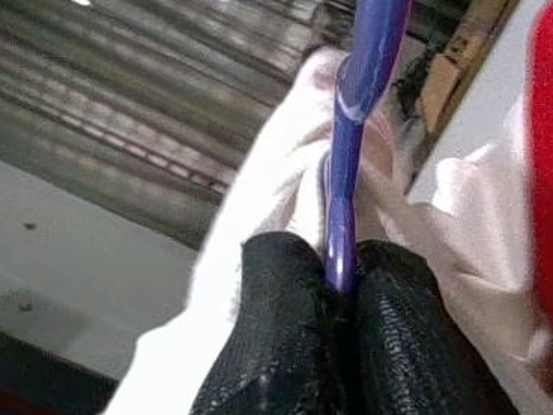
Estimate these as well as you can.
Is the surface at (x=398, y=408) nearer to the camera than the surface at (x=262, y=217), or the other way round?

The surface at (x=398, y=408).

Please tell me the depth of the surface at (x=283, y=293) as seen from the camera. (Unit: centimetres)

7.4 cm.

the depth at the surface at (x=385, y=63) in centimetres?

7.5 cm.

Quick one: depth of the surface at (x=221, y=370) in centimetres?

6.7 cm.

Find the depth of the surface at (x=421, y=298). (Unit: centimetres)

7.9 cm.

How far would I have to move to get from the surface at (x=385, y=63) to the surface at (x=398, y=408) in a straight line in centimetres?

4.0 cm.

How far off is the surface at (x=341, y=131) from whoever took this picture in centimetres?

8.7 cm.

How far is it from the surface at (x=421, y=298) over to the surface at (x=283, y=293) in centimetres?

1.9 cm.

